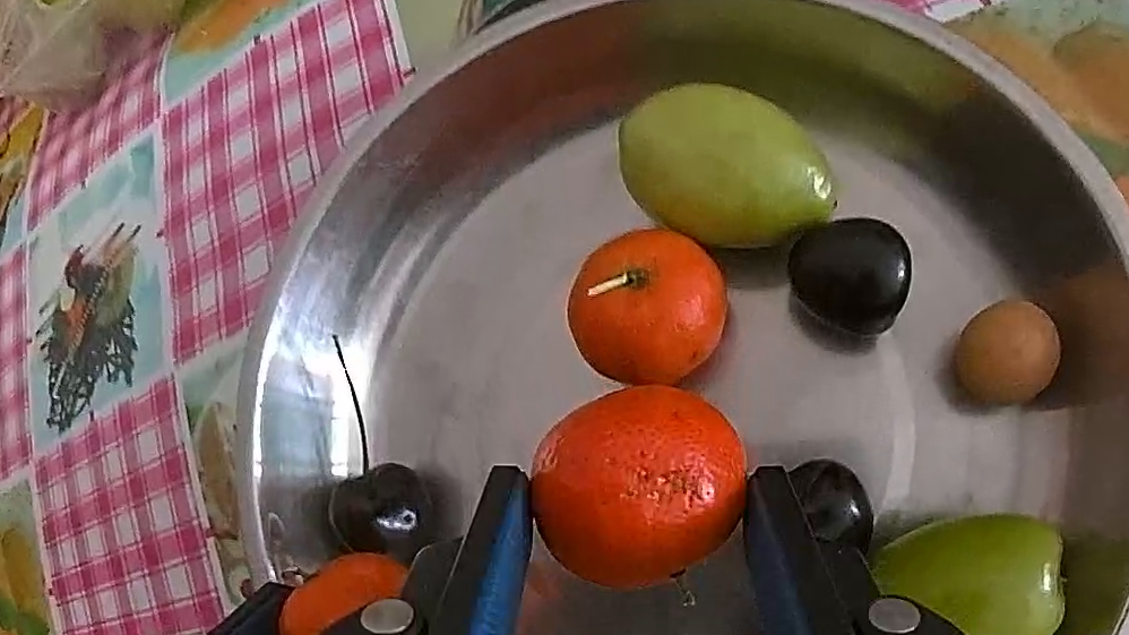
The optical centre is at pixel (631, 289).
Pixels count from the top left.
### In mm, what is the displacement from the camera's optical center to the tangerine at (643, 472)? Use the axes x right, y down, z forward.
(2, 26, 108)

